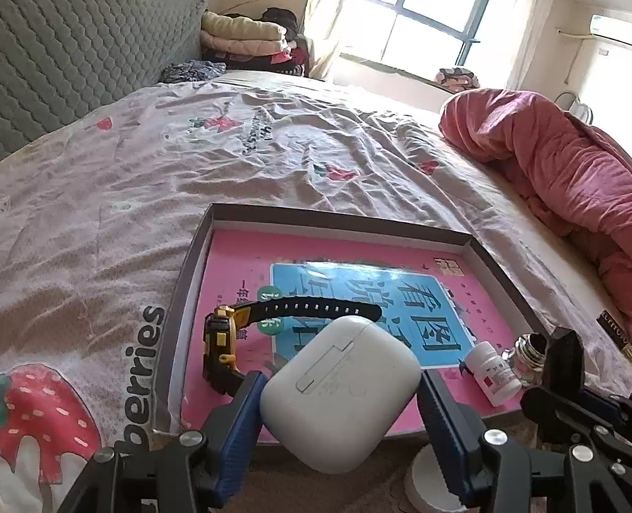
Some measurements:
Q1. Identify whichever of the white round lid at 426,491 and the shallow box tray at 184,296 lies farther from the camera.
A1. The shallow box tray lies farther out.

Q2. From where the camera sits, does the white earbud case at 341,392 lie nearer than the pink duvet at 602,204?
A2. Yes

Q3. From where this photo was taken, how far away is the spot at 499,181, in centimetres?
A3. Estimated at 80 cm.

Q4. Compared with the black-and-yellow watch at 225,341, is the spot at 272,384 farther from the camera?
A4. No

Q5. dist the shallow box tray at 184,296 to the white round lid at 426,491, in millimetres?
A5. Best guess: 197 mm.

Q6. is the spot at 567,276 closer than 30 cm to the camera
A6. No

